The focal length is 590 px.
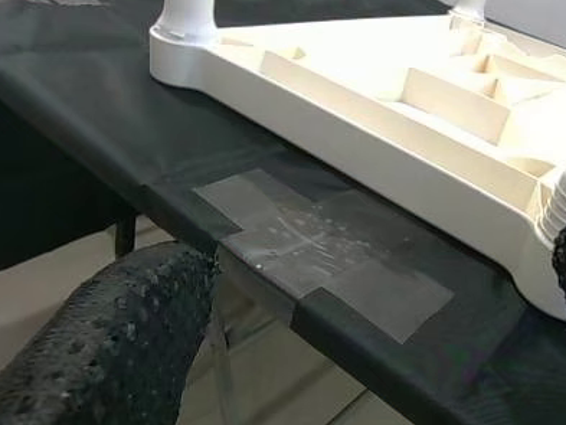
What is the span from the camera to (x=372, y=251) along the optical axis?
0.319m

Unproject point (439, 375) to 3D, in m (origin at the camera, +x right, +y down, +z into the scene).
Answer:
(0.067, 0.069, 0.246)

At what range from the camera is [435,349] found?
25.7cm

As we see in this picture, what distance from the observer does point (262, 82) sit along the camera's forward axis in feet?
1.412

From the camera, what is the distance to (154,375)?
79 millimetres

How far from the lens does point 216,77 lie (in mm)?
461

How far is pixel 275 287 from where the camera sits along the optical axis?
0.292m

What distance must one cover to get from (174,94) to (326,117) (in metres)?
0.137

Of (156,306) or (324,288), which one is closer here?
(156,306)

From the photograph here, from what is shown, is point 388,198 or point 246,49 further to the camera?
point 246,49

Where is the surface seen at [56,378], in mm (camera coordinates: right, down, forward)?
(-23, 17, 64)

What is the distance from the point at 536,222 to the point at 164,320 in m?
0.276

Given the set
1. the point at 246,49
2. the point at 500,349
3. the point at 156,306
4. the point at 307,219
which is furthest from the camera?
the point at 246,49

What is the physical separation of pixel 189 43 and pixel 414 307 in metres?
0.289

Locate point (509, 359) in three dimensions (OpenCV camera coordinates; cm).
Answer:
(10.2, 6.7, 25.8)

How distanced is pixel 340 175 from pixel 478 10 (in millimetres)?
492

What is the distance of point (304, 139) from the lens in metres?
0.414

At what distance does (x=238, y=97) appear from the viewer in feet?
1.476

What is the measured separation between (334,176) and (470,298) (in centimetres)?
13.4

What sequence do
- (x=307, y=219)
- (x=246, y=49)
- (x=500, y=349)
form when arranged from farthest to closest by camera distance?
(x=246, y=49), (x=307, y=219), (x=500, y=349)

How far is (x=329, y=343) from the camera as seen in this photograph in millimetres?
276

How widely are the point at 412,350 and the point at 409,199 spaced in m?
0.130

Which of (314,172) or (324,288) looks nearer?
(324,288)
